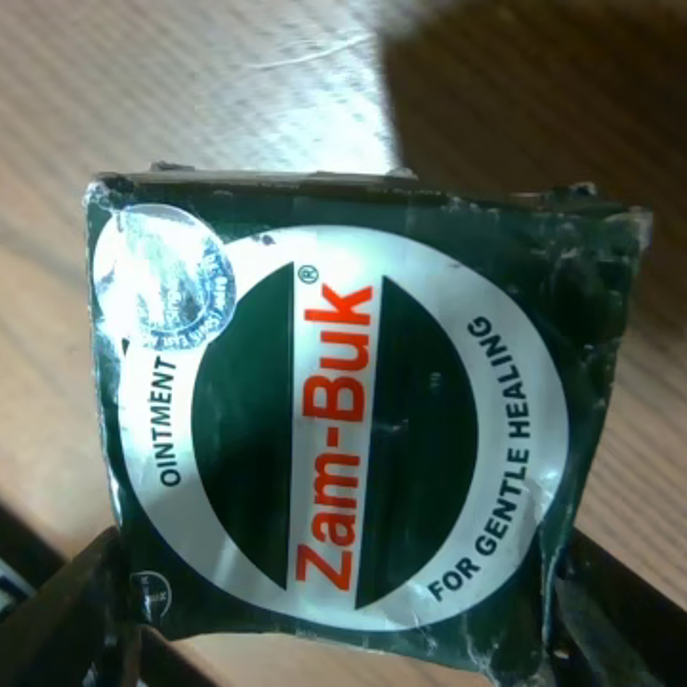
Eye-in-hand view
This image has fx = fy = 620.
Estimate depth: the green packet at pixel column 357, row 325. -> 6.5 cm
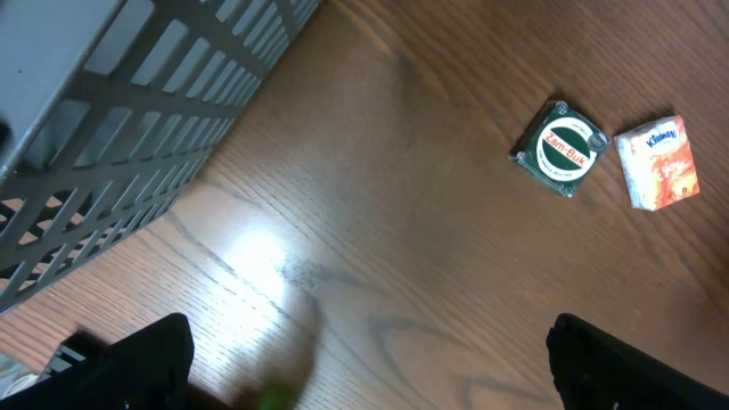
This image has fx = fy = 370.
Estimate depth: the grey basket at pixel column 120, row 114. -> 14.1 cm
